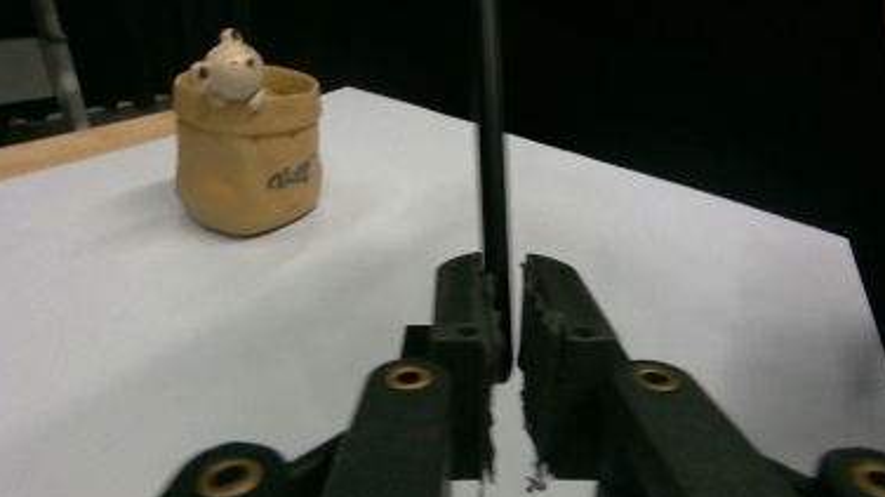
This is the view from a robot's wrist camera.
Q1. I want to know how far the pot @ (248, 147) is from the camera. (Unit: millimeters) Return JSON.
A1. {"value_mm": 266}

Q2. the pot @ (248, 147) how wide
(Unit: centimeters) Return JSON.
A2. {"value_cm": 7.4}

